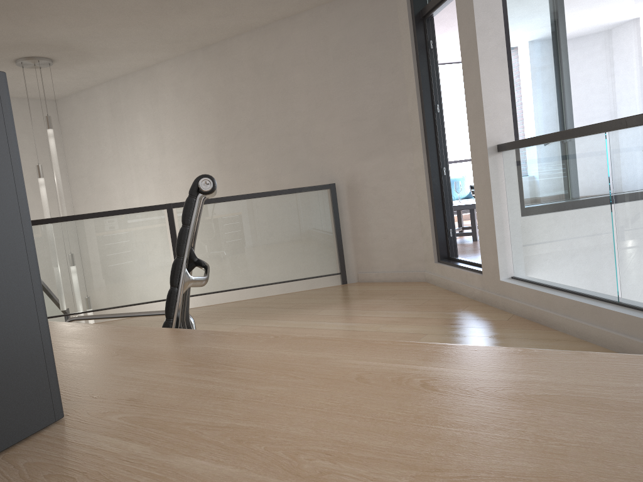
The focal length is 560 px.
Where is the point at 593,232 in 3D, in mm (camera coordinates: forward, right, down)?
(2874, 1405, -44)

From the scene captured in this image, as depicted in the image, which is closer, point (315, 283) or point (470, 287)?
point (470, 287)

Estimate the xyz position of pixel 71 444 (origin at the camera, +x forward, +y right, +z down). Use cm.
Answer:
(47, -21, 17)

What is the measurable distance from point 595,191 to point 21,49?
17.8ft

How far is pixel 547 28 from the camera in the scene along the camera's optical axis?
152 inches

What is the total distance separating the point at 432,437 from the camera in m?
0.40

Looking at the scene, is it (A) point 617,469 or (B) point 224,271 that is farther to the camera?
(B) point 224,271

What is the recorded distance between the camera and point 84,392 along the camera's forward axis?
61 cm

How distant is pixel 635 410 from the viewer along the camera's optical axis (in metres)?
0.40

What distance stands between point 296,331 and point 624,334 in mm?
2021

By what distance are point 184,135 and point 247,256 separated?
211 centimetres

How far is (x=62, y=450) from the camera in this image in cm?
46

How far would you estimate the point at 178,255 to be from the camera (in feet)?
3.33

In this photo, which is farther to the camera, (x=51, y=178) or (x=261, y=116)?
(x=51, y=178)

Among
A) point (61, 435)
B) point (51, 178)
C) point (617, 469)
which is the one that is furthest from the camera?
point (51, 178)

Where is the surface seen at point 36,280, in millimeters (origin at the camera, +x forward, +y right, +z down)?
(514, -264, 37)

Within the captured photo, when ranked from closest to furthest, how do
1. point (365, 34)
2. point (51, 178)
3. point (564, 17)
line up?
point (564, 17) → point (365, 34) → point (51, 178)

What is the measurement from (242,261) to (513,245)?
262 centimetres

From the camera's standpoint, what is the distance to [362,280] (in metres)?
5.49

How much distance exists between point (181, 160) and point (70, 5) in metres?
2.38

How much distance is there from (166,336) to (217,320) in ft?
12.5

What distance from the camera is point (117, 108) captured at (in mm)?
7241

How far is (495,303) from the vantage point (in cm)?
382
